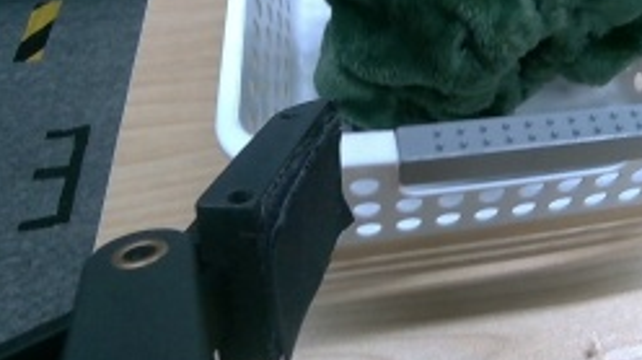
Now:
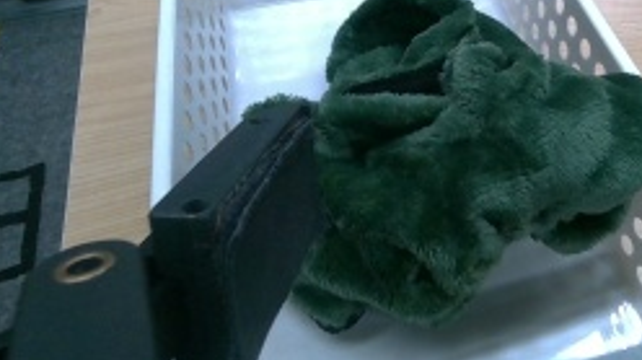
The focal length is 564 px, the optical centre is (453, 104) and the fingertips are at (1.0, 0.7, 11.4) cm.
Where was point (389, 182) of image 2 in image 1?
out of view
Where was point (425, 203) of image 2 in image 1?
out of view
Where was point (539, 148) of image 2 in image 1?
out of view
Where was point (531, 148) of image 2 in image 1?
out of view
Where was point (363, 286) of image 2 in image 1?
[410, 61]
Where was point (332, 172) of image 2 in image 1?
out of view
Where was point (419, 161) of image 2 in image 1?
out of view
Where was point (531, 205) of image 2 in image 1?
out of view
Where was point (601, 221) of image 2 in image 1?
[629, 39]
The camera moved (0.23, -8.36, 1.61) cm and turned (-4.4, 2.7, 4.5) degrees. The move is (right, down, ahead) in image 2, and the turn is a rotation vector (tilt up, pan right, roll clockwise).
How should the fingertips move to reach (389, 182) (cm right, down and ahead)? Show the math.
Match in image 1: out of view, so can't triangulate
Estimated depth ≈ 16.6 cm
Right of the camera = (x - centre x) · depth / focal length = (389 - 453) · 16.6 / 564 = -1.9 cm
Down from the camera = (y - centre y) · depth / focal length = (182 - 104) · 16.6 / 564 = 2.3 cm
From the fingertips = (right, down, depth) - fingertips = (-1.9, 2.3, 16.6) - (1.0, 0.7, 11.4) = (-2.9, 1.6, 5.2) cm
Between the fingers? no
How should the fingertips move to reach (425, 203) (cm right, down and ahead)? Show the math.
Match in image 1: out of view, so can't triangulate
Estimated depth ≈ 16.0 cm
Right of the camera = (x - centre x) · depth / focal length = (425 - 453) · 16.0 / 564 = -0.8 cm
Down from the camera = (y - centre y) · depth / focal length = (203 - 104) · 16.0 / 564 = 2.8 cm
From the fingertips = (right, down, depth) - fingertips = (-0.8, 2.8, 16.0) - (1.0, 0.7, 11.4) = (-1.8, 2.1, 4.6) cm
Between the fingers? no
